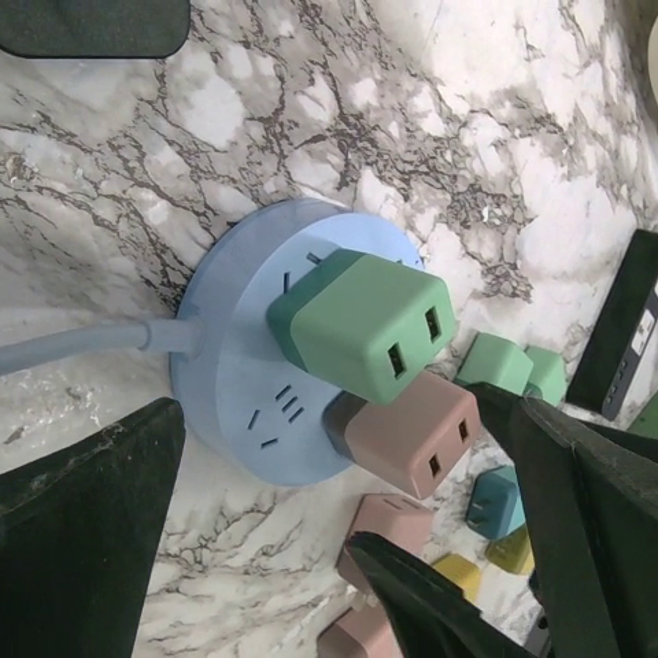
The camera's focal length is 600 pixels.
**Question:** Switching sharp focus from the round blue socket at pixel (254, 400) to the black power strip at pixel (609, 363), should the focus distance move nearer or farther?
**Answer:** farther

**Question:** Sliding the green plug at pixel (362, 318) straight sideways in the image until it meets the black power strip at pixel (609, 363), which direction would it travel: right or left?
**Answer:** right

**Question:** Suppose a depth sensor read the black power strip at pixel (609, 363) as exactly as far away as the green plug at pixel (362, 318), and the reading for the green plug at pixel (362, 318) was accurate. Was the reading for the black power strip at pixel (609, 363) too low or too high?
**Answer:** too low

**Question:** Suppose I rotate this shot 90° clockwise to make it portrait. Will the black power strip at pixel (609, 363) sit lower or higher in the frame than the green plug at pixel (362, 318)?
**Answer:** lower

